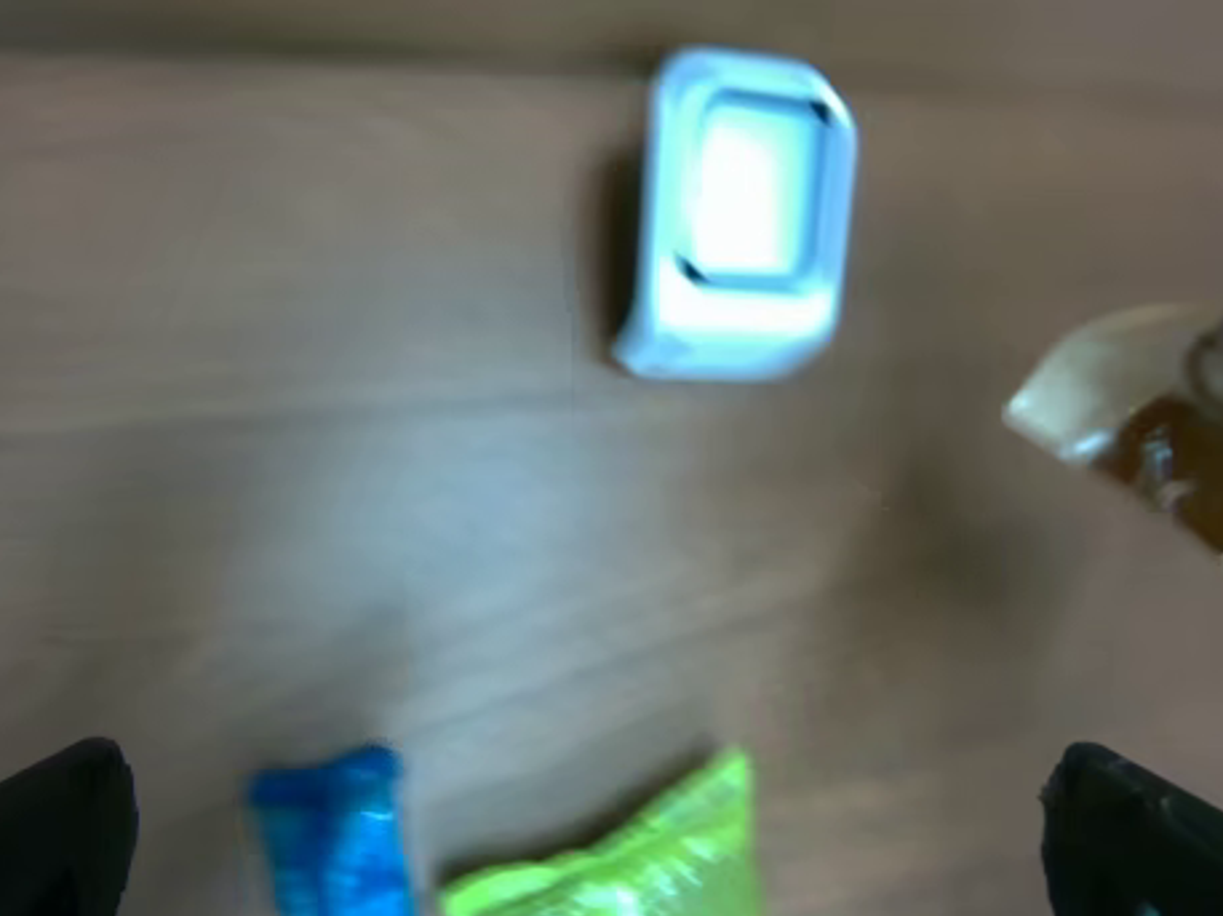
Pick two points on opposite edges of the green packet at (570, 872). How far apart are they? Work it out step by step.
Actual size ≈ 13.3 cm
Endpoints: (452, 884), (752, 854)
Apparent size = √((752 − 452)² + (884 − 854)²) = 301 px
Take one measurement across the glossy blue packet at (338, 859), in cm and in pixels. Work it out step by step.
Actual size ≈ 4.9 cm
Endpoints: (273, 868), (401, 852)
Apparent size = √((401 − 273)² + (868 − 852)²) = 129 px
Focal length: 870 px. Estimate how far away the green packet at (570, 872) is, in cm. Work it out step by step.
Depth = focal length × actual size / apparent size = 870 × 13.3 / 301 = 38.4 cm
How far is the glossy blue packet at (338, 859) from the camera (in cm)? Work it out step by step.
Depth = focal length × actual size / apparent size = 870 × 4.9 / 129 = 33.0 cm
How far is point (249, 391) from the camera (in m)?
0.378
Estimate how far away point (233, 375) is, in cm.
37.6
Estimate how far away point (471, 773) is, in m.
0.384
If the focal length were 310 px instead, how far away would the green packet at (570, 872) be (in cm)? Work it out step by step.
Depth = focal length × actual size / apparent size = 310 × 13.3 / 301 = 13.7 cm
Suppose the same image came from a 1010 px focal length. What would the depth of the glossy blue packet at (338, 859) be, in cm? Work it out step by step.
Depth = focal length × actual size / apparent size = 1010 × 4.9 / 129 = 38.4 cm
